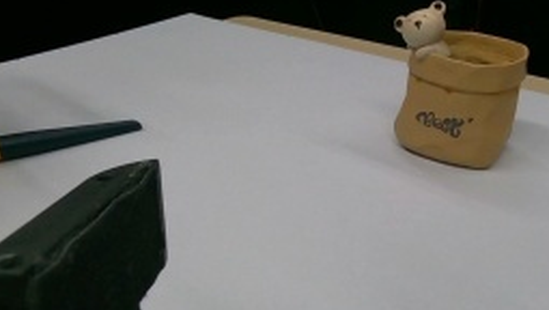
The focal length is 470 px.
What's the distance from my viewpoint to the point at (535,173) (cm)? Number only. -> 29.8
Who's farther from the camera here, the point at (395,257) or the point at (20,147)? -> point at (20,147)
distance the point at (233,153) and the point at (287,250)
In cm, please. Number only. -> 11.7
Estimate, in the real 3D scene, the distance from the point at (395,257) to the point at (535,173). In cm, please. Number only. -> 13.0
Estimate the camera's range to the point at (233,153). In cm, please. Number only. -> 35.8
